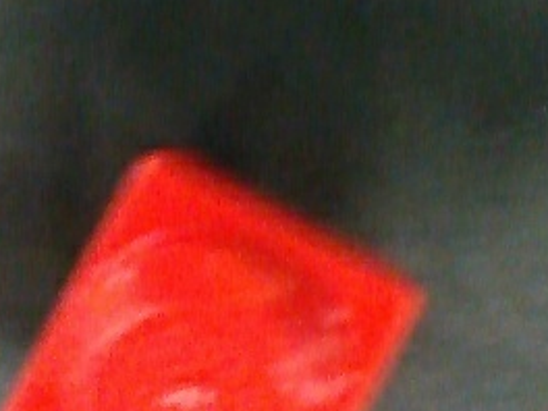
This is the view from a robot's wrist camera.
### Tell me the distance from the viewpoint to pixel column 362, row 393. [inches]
4.8

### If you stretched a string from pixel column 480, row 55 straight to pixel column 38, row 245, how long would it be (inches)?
2.4

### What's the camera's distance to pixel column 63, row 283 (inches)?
6.4

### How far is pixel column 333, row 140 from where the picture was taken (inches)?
6.3

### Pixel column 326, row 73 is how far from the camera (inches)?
6.3

